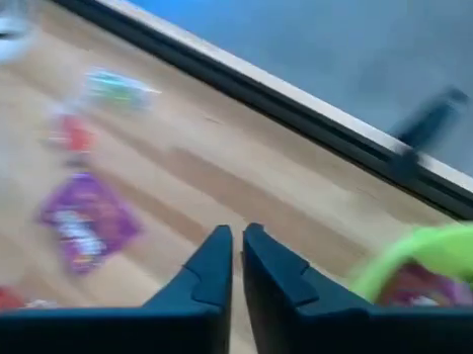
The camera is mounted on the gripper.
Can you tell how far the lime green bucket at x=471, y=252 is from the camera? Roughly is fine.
Around 19cm

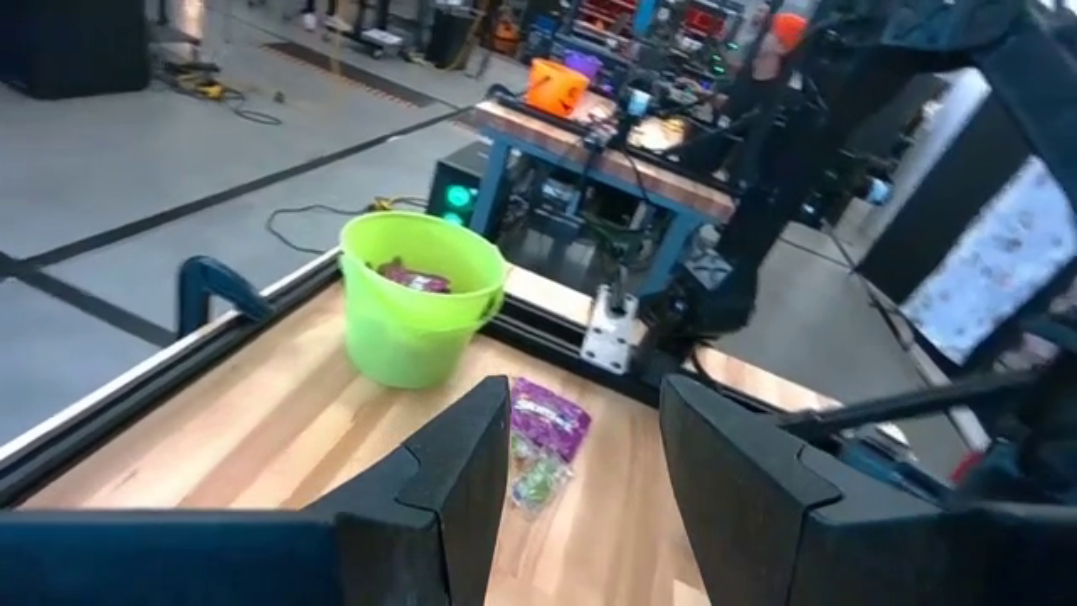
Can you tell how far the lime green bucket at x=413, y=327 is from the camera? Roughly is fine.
Around 44cm

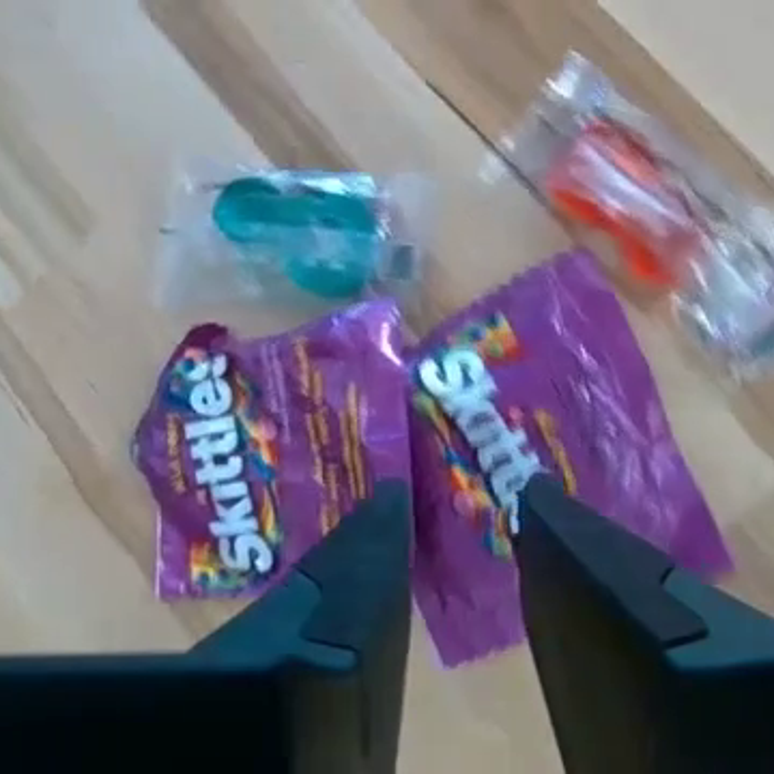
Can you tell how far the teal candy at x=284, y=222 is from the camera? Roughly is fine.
Around 18cm

